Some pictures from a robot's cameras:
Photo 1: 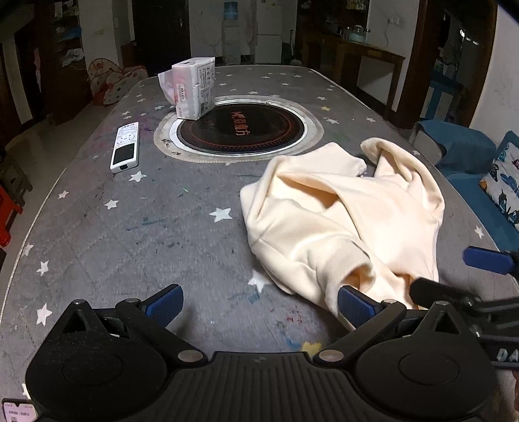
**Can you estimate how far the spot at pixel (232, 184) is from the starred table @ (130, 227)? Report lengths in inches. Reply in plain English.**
5.3 in or so.

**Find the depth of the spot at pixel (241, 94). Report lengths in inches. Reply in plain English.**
21.3 in from the camera.

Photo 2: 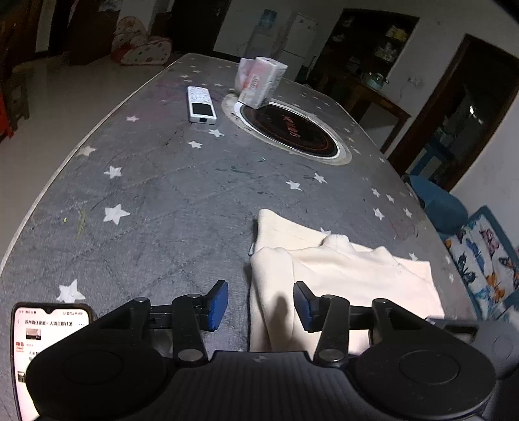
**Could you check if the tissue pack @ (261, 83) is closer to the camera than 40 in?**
yes

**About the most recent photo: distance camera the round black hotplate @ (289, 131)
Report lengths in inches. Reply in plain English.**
Roughly 19.3 in.

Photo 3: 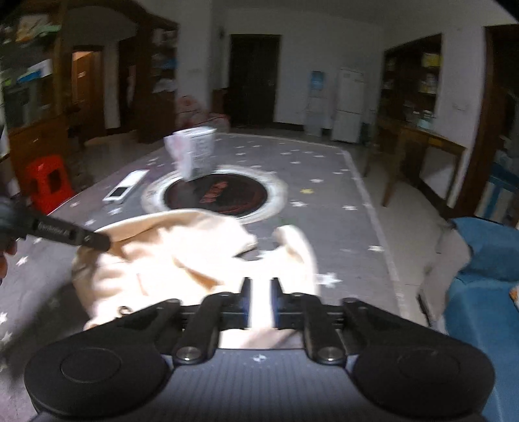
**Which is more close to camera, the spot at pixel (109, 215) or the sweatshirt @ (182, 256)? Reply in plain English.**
The sweatshirt @ (182, 256) is closer to the camera.

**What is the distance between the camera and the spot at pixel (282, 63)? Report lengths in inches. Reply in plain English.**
Close to 154.2 in.

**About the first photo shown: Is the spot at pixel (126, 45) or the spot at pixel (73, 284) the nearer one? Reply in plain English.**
The spot at pixel (73, 284) is nearer.

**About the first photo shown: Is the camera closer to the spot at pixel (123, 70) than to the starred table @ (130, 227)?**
no

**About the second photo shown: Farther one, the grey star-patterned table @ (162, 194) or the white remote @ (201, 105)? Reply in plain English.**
It would be the white remote.

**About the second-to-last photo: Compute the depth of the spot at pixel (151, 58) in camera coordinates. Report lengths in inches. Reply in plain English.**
Roughly 94.5 in from the viewpoint.

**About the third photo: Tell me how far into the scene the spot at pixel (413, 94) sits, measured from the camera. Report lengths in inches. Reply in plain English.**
The spot at pixel (413, 94) sits about 106.2 in away.

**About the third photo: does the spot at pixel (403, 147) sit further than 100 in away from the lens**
no

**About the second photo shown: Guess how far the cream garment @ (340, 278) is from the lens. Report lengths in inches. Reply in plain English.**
Depth: 8.8 in.

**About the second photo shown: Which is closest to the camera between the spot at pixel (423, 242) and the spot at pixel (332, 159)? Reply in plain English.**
I'd say the spot at pixel (423, 242).

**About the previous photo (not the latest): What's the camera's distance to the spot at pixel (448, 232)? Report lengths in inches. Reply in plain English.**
Looks like 50.6 in.

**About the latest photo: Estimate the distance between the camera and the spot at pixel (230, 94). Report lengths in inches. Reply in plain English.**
171.1 in.

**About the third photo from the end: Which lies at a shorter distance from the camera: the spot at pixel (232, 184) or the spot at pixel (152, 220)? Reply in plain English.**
The spot at pixel (152, 220), it seems.

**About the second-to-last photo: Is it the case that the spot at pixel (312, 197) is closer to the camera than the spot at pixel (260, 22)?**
yes

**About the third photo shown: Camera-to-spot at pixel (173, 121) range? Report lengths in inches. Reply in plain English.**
I'd estimate 147.4 in.

